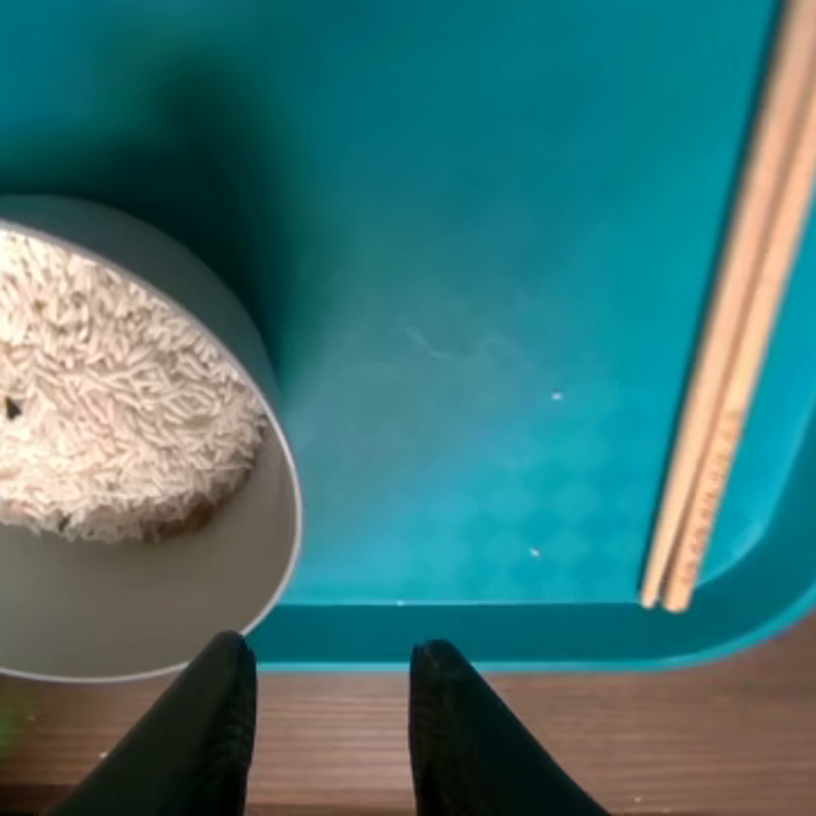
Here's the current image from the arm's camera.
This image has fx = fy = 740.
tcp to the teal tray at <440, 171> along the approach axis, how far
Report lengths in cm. approx. 9.3cm
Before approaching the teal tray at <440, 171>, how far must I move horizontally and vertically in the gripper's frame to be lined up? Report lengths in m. right 0.023m, up 0.049m
